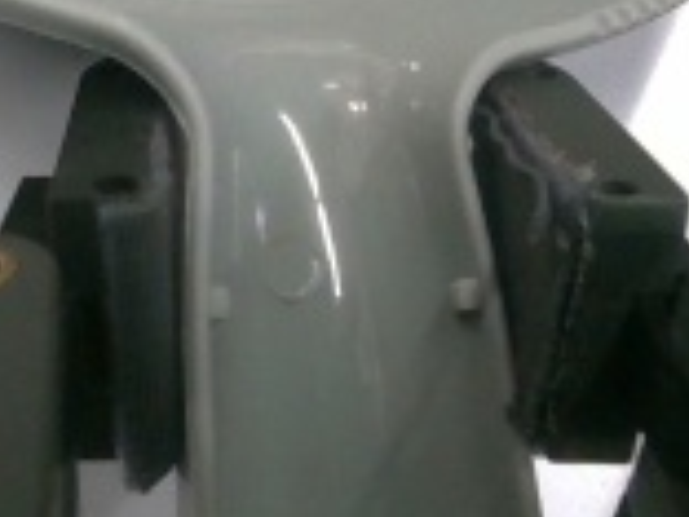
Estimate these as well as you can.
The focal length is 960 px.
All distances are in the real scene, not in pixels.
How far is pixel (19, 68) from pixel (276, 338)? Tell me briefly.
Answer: Just about 2.1 in.
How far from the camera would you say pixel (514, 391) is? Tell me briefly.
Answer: About 3.5 in.
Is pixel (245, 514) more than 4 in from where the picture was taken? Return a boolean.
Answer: False
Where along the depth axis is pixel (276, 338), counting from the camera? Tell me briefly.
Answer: Roughly 3.4 in from the viewpoint.
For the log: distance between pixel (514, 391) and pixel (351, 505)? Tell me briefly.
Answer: Approximately 0.7 in.
